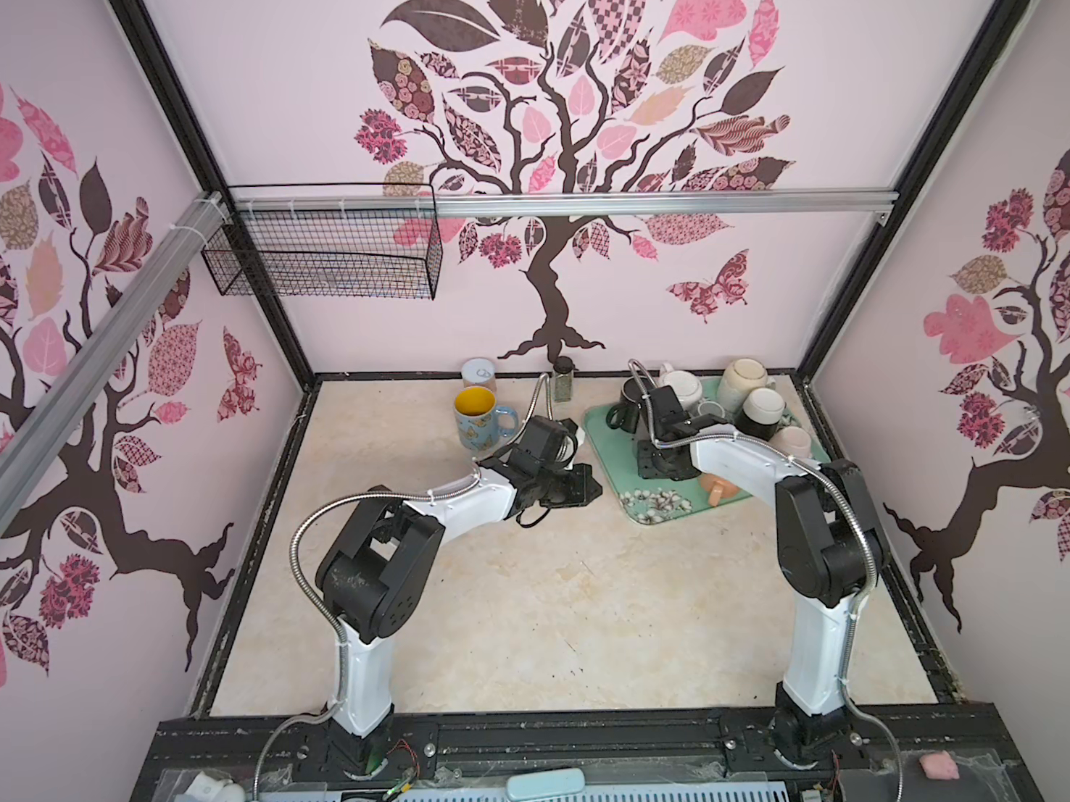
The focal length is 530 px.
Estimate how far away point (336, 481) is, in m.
1.053
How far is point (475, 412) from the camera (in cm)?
102.3
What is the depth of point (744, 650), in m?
0.846
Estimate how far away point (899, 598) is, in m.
0.945
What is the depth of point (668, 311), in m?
1.171
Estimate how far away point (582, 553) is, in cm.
95.3
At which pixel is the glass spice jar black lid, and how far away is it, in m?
(563, 366), 1.129 m
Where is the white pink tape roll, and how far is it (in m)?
(477, 372), 1.159 m
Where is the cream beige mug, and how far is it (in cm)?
(741, 375), 110.6 cm
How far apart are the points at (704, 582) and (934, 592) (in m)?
0.387
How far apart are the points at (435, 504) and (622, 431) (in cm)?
62.5
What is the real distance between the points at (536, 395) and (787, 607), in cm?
57.3
